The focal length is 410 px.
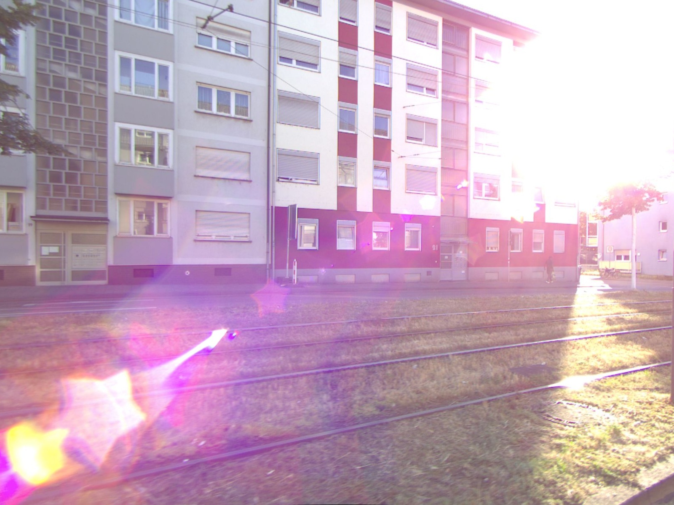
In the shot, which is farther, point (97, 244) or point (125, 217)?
point (125, 217)

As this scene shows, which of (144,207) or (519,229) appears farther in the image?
(519,229)

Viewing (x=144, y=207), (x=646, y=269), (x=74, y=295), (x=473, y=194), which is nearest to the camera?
(x=74, y=295)

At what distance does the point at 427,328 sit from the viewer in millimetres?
7526

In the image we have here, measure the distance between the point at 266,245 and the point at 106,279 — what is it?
22.5 feet

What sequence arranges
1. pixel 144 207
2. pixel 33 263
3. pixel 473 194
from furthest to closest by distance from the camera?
pixel 473 194
pixel 144 207
pixel 33 263

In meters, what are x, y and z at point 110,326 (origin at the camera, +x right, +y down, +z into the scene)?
(-3.85, 1.21, 7.12)

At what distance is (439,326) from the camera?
768 centimetres

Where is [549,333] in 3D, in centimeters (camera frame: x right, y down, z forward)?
(369, 135, 712)

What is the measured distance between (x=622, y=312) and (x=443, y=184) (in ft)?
55.5

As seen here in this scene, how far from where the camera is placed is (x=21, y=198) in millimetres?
15717

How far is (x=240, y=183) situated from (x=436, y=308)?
12.6 m

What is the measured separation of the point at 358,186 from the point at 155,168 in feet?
32.7

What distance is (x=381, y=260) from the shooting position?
75.4 ft

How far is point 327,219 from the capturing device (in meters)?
21.5

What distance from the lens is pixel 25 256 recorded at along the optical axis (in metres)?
15.7

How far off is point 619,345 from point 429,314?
140 inches

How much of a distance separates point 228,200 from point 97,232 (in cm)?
546

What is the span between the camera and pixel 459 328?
24.3ft

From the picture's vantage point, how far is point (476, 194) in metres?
26.0

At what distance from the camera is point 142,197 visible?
18267 millimetres

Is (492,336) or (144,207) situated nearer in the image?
(492,336)

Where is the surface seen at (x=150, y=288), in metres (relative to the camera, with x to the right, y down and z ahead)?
(-6.92, 1.27, 15.53)
